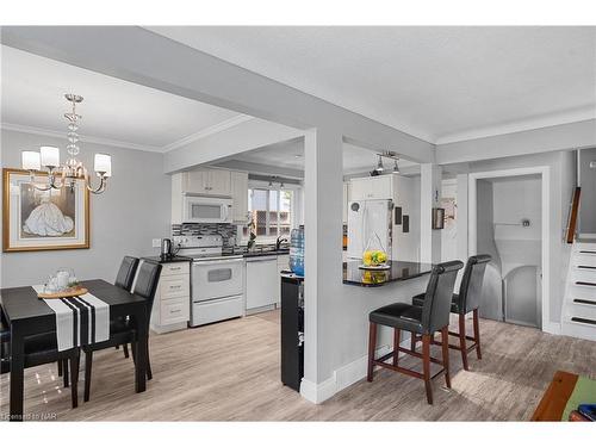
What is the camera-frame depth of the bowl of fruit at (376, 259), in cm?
332.0
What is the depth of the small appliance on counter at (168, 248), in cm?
458.2
